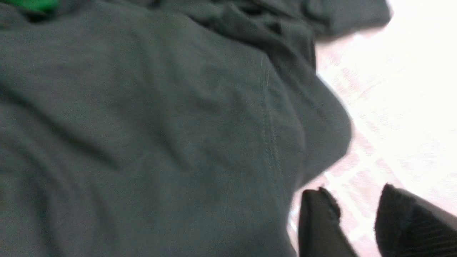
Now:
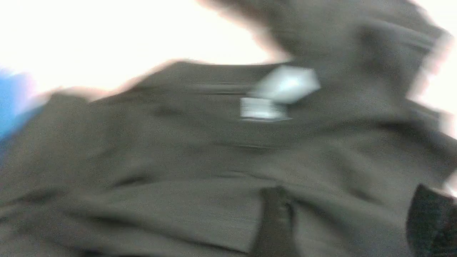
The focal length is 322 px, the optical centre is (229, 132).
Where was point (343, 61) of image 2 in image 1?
out of view
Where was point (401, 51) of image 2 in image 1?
out of view
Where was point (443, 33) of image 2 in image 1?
out of view
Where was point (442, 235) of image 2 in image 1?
on the gripper
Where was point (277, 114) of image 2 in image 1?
out of view
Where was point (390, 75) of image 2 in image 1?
out of view
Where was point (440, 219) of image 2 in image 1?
on the gripper
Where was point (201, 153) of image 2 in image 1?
out of view
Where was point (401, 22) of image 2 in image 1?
out of view
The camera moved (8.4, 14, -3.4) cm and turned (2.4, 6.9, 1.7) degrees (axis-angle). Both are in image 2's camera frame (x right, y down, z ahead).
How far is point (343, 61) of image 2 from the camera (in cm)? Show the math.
In image 1: out of view, so can't triangulate
Depth ≈ 31.6 cm
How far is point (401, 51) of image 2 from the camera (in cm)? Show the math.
In image 1: out of view, so can't triangulate
Depth ≈ 31.7 cm
